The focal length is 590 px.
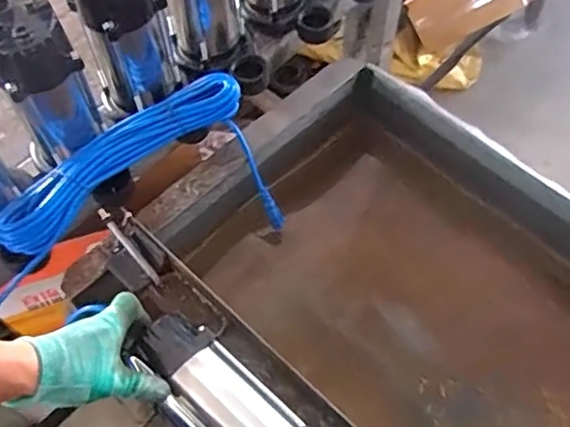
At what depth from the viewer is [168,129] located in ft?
2.499

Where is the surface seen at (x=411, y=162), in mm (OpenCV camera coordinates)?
(209, -82, 983)

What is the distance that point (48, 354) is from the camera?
0.482 m

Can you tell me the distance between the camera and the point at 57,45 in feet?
2.031

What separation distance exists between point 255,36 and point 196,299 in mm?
432

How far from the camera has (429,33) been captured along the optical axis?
5.938ft

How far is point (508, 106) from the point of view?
178.3cm

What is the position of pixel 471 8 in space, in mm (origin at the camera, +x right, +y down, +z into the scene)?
(534, -583, 1738)

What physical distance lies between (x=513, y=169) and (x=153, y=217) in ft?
1.618

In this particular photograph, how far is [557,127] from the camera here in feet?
5.672

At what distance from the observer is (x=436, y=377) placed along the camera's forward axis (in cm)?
82.9

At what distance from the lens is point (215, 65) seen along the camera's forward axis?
0.837 m

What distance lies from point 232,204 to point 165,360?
12.47 inches

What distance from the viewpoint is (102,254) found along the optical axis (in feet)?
2.368

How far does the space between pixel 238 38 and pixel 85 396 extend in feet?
1.887

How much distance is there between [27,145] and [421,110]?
0.551 metres

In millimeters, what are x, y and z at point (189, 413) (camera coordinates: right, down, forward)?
(-92, 192, 544)
